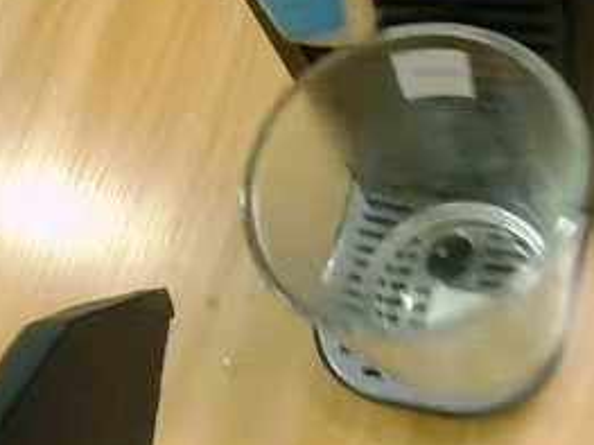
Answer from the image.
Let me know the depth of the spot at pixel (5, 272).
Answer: approximately 31.9 cm
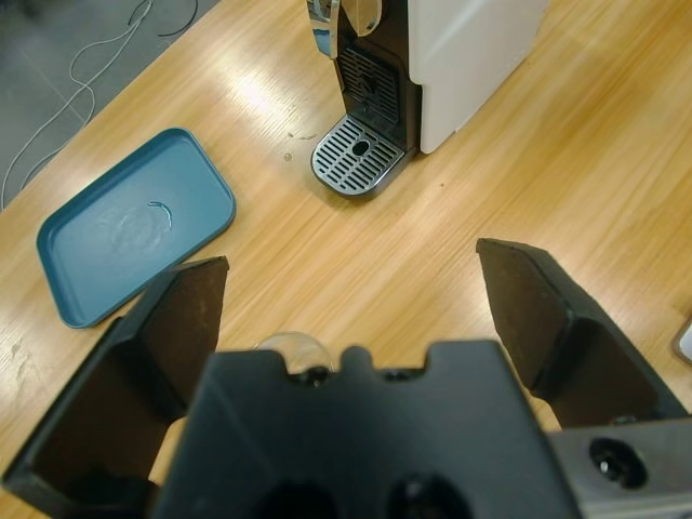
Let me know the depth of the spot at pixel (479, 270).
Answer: approximately 30.6 cm
